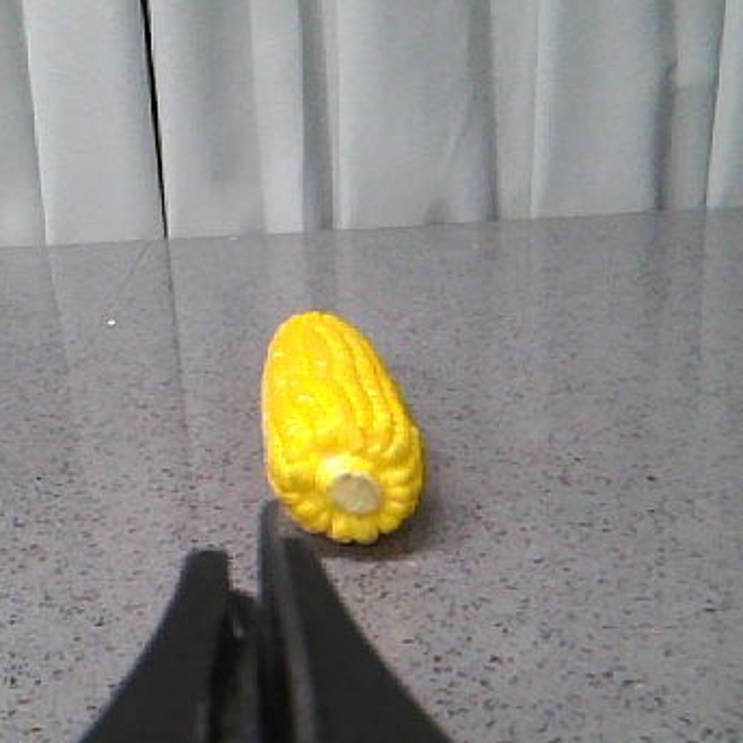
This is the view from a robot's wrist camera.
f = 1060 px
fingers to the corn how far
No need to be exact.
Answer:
The corn lies roughly 22cm from the fingertips.
